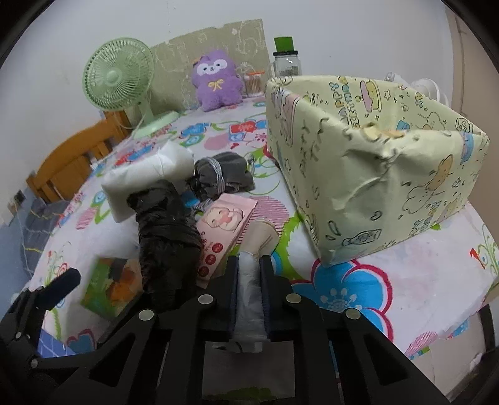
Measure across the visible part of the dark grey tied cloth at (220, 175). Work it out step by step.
Actual span ≈ 3.9 cm
Edge pixels: (212, 157), (228, 192)
Span in pixels = √((228 − 212)² + (192 − 157)²) = 38 px
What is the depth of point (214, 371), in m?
0.088
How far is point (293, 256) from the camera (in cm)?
13.7
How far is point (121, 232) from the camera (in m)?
0.194
